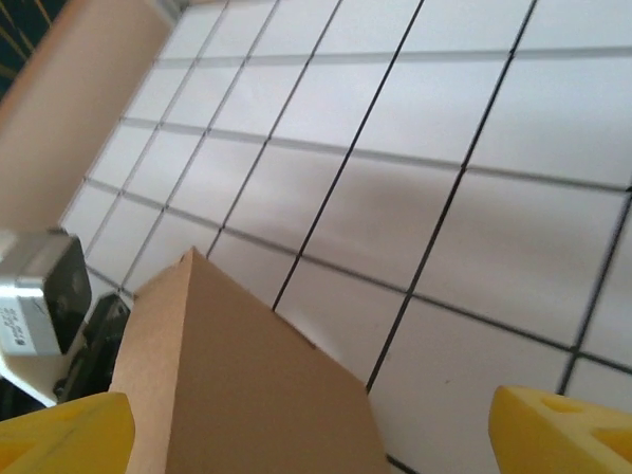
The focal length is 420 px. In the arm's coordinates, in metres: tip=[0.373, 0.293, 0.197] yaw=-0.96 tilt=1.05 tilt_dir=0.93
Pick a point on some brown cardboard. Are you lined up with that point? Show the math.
Brown cardboard: at (252, 420)
Where the gripper would land if it went straight down: (466, 457)
Offset right in the picture: about -0.042 m
Offset up in the picture: about 0.006 m
Picture right, in the arm's axes = (cos(yaw), sin(yaw)) = (cos(-0.96), sin(-0.96)) = (0.574, -0.819)
Picture up, in the arm's axes = (-sin(yaw), cos(yaw)) = (0.819, 0.574)
Move = offset right * picture right + offset up * picture up = -0.042 * (0.574, -0.819) + 0.006 * (0.819, 0.574) = (-0.019, 0.038) m
Target = tip + move = (0.373, 0.293) + (-0.019, 0.038) = (0.354, 0.331) m
Distance to move = sqrt((-0.019)^2 + 0.038^2) = 0.042 m
Lined up (within 0.02 m)? 0.042 >= 0.02, so no
